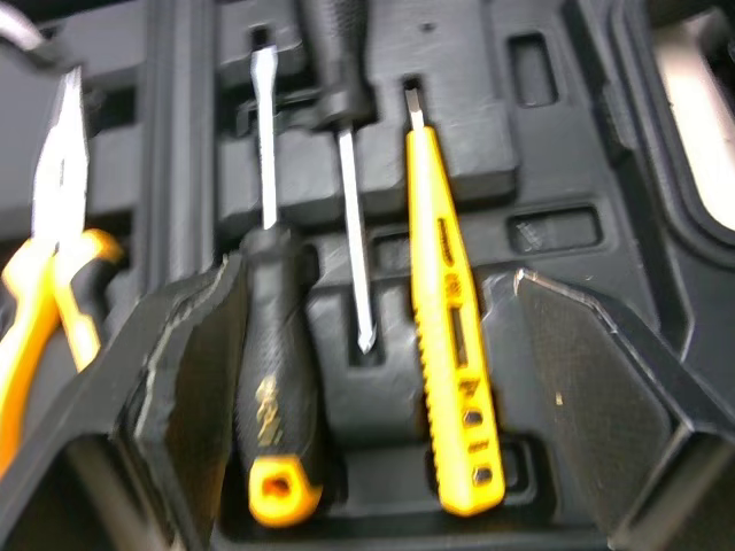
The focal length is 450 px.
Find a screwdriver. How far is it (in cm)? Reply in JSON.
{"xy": [461, 410], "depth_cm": 12.2}
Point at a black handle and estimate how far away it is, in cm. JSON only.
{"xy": [333, 23], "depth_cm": 15.5}
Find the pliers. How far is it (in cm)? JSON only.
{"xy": [57, 276], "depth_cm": 15.1}
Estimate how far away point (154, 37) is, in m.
0.17
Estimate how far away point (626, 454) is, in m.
0.07
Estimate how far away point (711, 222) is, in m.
0.12
